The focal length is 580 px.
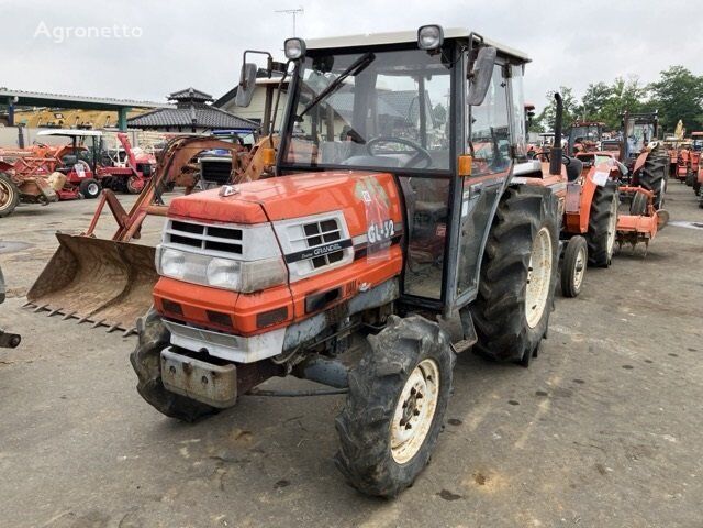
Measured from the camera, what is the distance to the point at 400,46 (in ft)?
11.6

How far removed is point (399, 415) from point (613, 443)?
4.78 ft

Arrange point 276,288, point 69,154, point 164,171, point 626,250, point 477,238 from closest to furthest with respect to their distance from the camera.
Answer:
1. point 276,288
2. point 477,238
3. point 164,171
4. point 626,250
5. point 69,154

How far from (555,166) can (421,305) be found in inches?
129

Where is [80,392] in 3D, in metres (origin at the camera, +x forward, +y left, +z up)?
(4.17, 1.94, -0.92)

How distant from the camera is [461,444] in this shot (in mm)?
3436

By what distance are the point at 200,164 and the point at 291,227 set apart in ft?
22.3

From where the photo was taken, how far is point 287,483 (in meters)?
3.07

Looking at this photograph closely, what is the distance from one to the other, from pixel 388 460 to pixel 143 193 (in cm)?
566

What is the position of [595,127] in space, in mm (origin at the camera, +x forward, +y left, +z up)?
(18641, -7821, 4376)

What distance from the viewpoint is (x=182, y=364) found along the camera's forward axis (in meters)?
2.79

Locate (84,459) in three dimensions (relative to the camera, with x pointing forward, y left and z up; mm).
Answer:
(3295, 1513, -1103)

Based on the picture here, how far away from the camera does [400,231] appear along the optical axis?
11.4 ft

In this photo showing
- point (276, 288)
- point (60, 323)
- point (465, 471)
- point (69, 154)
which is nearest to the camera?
point (276, 288)

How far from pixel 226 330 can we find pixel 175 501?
97 centimetres

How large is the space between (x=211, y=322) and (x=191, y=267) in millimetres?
289

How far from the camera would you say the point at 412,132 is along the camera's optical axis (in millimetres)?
3643

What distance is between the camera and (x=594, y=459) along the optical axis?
3289 mm

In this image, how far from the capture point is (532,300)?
476cm

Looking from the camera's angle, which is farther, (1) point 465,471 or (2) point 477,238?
(2) point 477,238

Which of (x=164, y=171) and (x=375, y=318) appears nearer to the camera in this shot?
(x=375, y=318)

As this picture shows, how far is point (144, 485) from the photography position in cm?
304

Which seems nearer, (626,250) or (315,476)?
(315,476)
